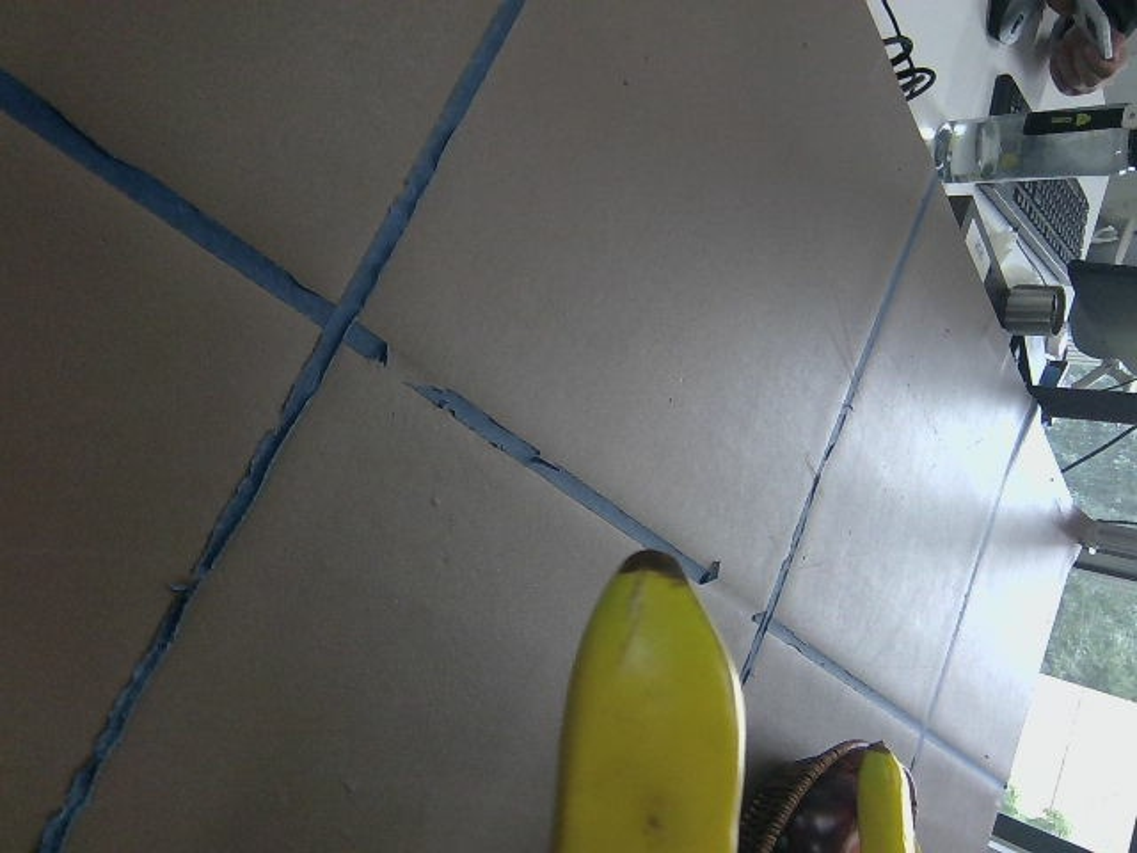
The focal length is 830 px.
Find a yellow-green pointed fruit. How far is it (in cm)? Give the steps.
Pixel: (649, 781)
Edge pixels: (569, 699), (741, 712)
Apparent size = sqrt((741 - 569)^2 + (712 - 699)^2) = 172 px
Actual size ≈ 2.8 cm
Distance from the camera = focal length * actual size / apparent size = 830 * 2.8 / 172 = 13.5 cm
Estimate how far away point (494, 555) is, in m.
0.390
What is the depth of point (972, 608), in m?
0.909
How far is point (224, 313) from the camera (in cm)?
28.4
